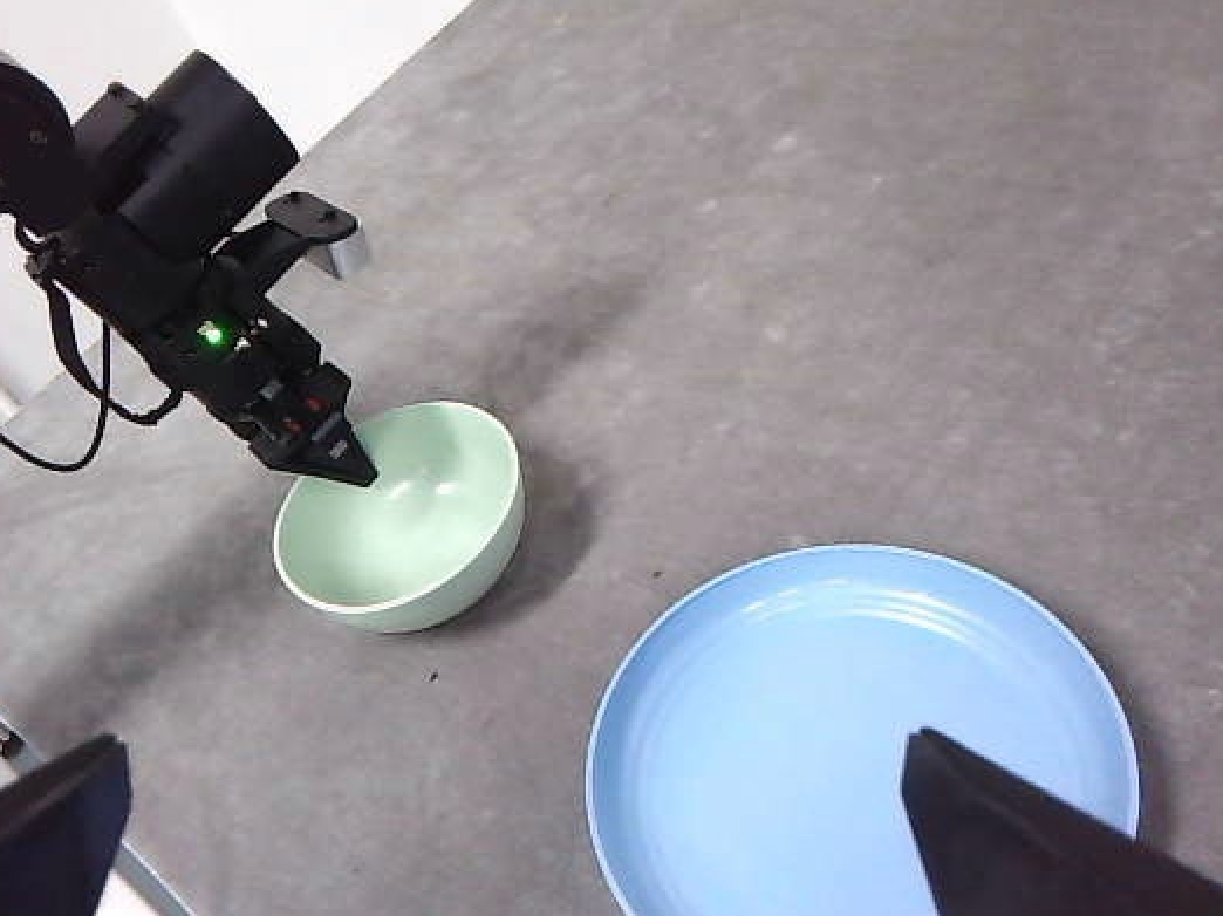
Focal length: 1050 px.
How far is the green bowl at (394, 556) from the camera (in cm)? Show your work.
Actual size ≈ 13.4 cm
Edges: (315, 607), (506, 431)
Size in the image = sqrt((506 - 315)^2 + (607 - 431)^2) = 260 px
Depth = focal length * actual size / size in the image = 1050 * 13.4 / 260 = 54.1 cm
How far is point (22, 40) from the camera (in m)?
1.137
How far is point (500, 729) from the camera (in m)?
0.489
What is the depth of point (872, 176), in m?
0.642
